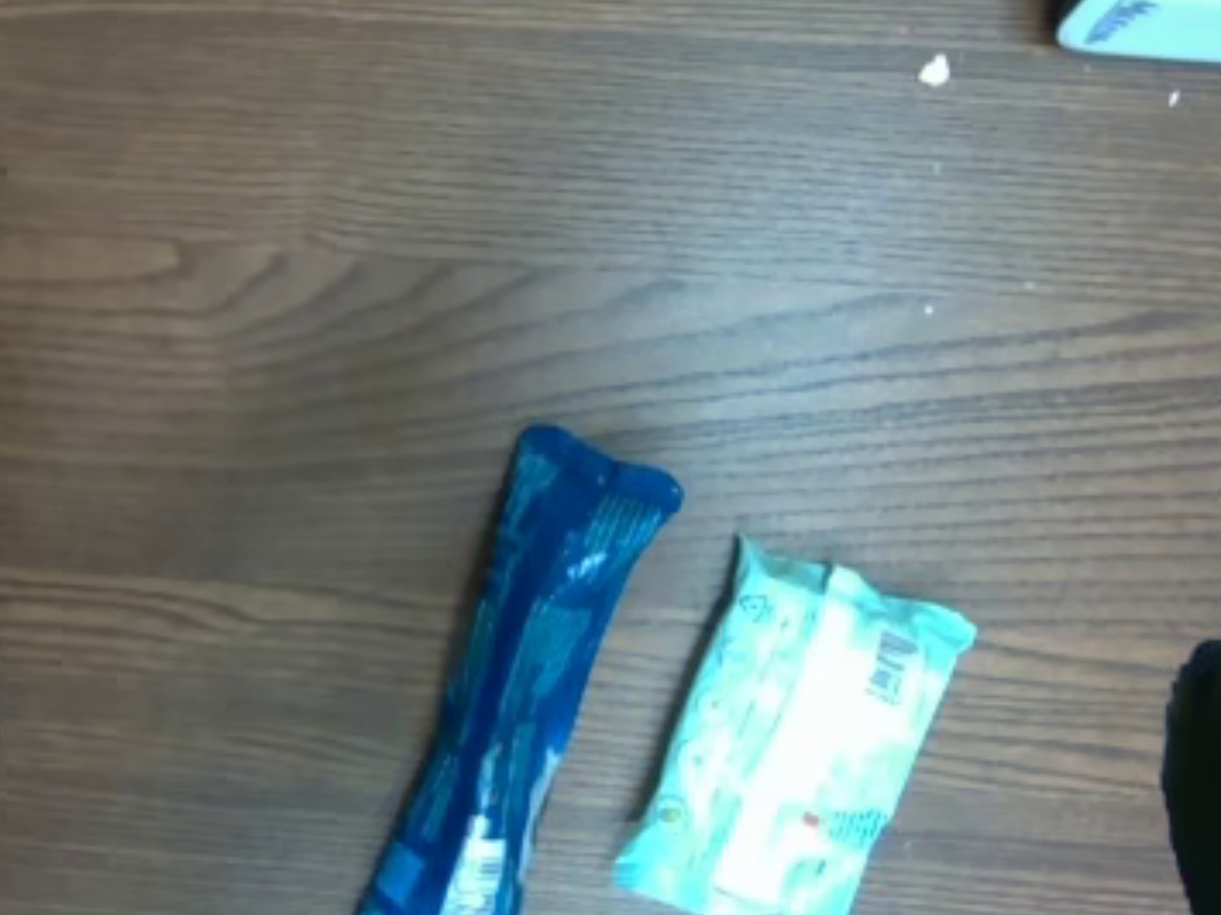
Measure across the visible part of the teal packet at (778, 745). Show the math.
Actual span ~ 7.7 cm
Opposite edges: (684, 709), (903, 793)
Span in pixels = sqrt((903 - 684)**2 + (793 - 709)**2) = 235 px
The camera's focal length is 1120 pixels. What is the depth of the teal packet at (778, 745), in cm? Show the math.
Distance = focal length * actual span / span in pixels = 1120 * 7.7 / 235 = 36.7 cm
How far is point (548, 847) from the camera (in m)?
0.402
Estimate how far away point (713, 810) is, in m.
0.373
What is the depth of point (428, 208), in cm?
41.7
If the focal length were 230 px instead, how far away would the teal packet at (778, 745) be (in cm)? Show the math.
Distance = focal length * actual span / span in pixels = 230 * 7.7 / 235 = 7.5 cm
